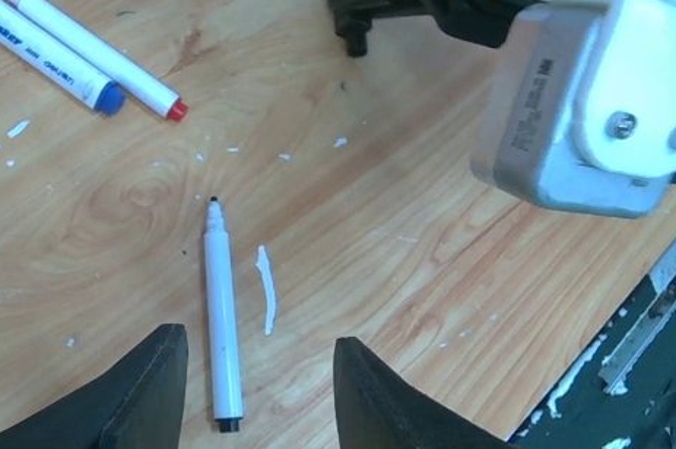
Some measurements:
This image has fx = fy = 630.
Which way should the gripper move sideways to bump into the blue cap @ (110,102), left or right, from the camera's view? Answer: Left
Suppose the photo fades out column by column, beginning on the right. Is the blue cap @ (110,102) gone before the middle of the picture? Answer: No
